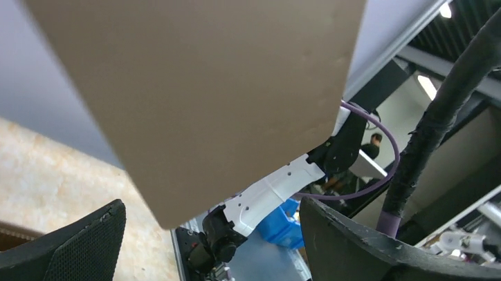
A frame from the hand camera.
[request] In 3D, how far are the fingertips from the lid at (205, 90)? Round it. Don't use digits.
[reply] nine centimetres
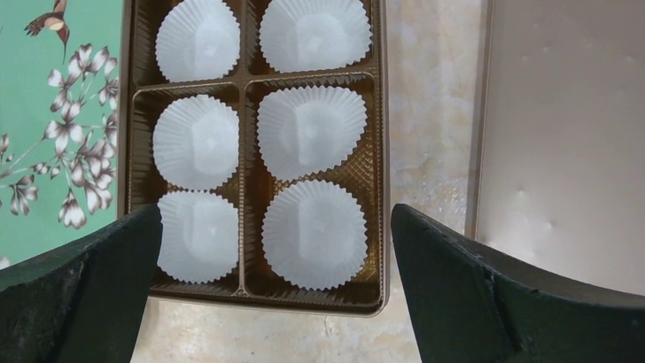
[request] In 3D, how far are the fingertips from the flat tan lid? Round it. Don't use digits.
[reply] twenty-four centimetres
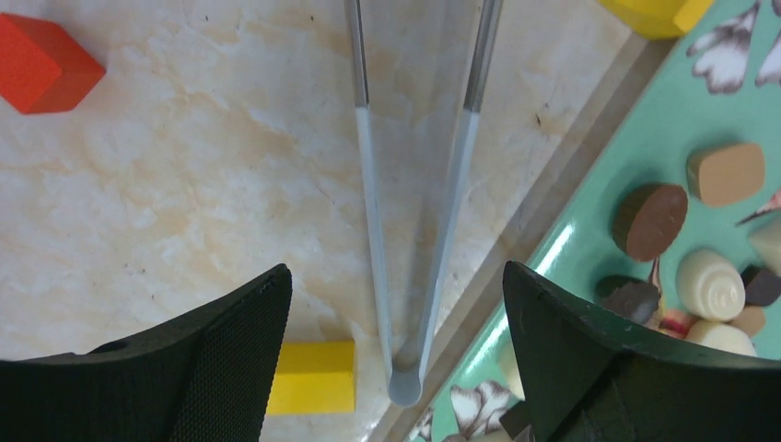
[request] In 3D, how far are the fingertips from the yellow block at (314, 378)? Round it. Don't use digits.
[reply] eight centimetres
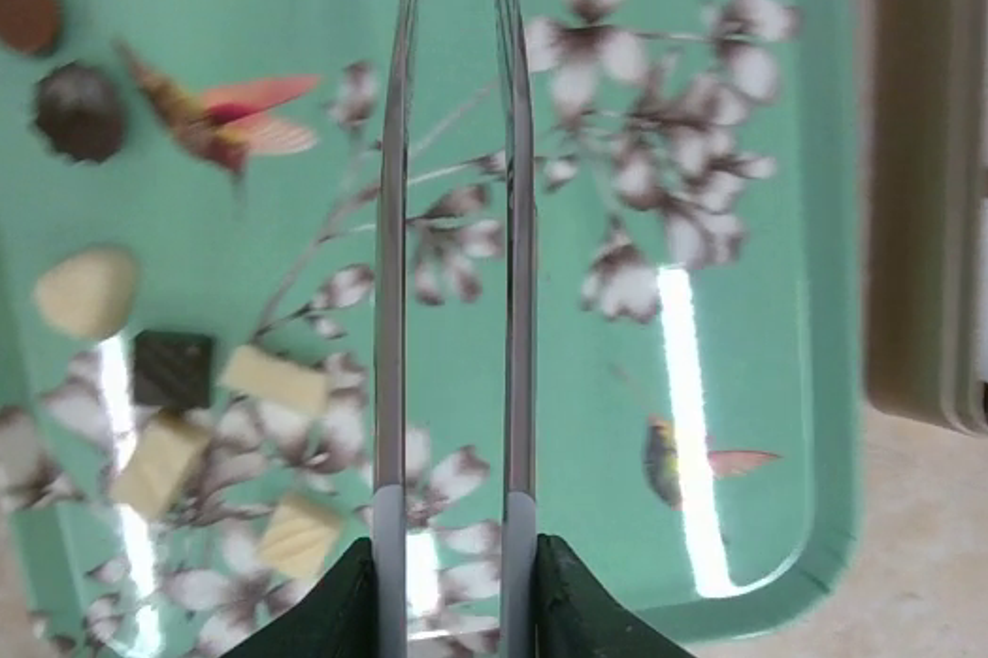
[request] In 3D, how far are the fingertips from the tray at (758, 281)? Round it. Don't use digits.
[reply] twenty centimetres
